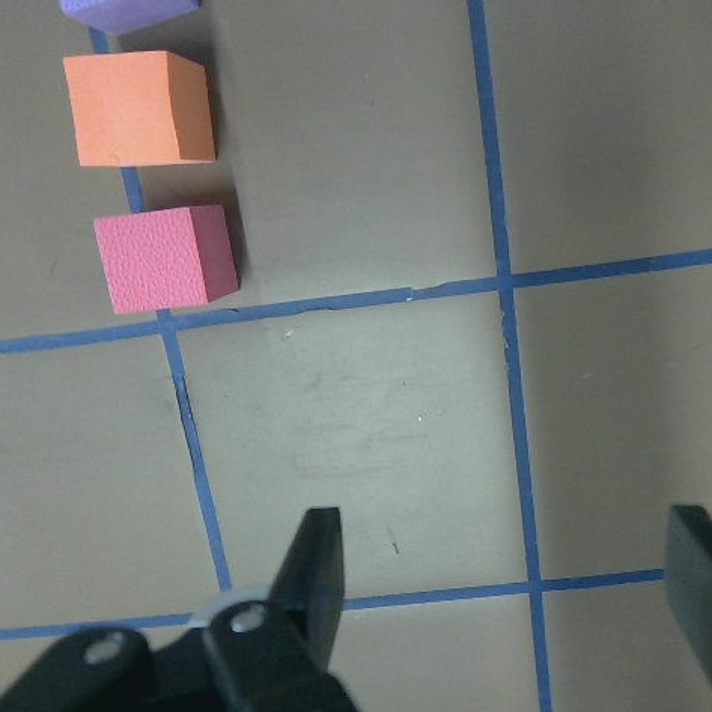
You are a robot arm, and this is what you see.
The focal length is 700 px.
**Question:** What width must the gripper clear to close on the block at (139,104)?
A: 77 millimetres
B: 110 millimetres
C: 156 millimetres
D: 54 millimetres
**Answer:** A: 77 millimetres

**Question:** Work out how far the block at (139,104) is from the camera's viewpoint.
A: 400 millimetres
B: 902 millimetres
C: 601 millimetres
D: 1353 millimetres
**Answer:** A: 400 millimetres

